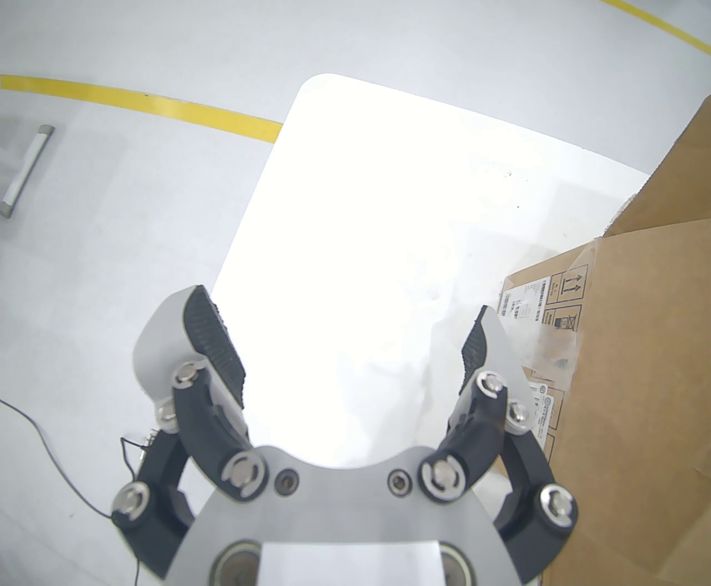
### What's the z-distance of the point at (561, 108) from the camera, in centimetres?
109.3

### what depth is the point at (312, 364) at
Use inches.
14.5

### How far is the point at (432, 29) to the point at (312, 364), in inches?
64.0

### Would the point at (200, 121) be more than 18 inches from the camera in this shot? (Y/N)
Y

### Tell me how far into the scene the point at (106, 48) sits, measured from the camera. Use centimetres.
120.6

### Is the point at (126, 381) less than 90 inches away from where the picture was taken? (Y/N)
Y

